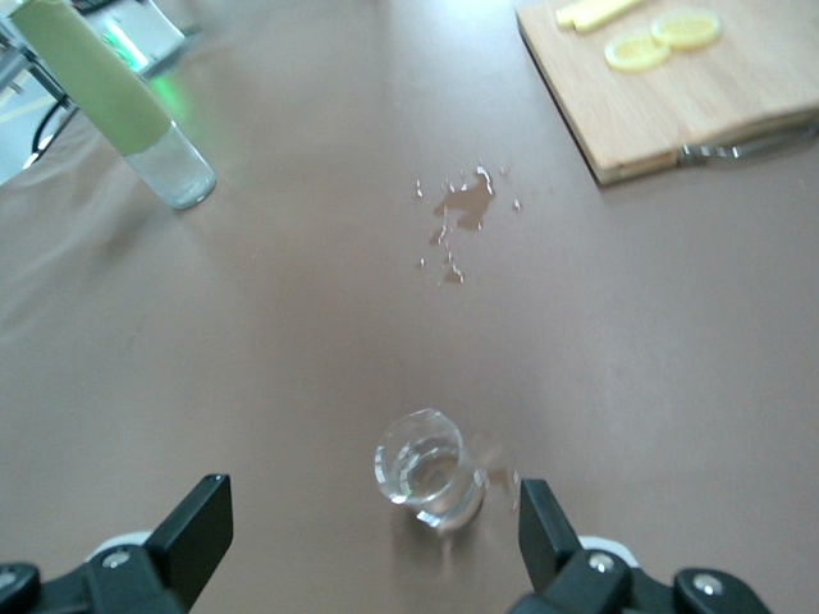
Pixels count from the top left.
### What's the lateral misalignment of the cup at (428,472) relative to the jaws? Tell me briefly.
The TCP must translate sideways to align with the cup at (428,472), by 0.021 m right.

### In the approach direction, what's the distance between the fingertips and the cup at (428,472)? Tell me briefly.
To be level with the cup at (428,472), the gripper must still advance 0.135 m.

